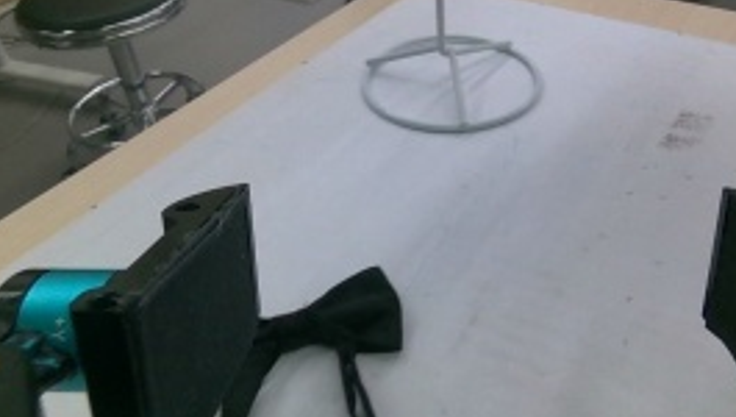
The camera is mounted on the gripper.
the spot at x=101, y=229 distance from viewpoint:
37.4 cm.
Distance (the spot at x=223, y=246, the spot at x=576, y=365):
22.8 cm.
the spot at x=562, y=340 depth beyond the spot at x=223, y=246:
19.5 cm.
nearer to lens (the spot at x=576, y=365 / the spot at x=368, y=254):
The spot at x=576, y=365.
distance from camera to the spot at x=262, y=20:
206.0 cm.
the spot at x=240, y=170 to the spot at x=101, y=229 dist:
8.8 cm.
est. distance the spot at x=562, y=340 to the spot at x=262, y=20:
196.2 cm.
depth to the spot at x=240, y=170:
40.2 cm.
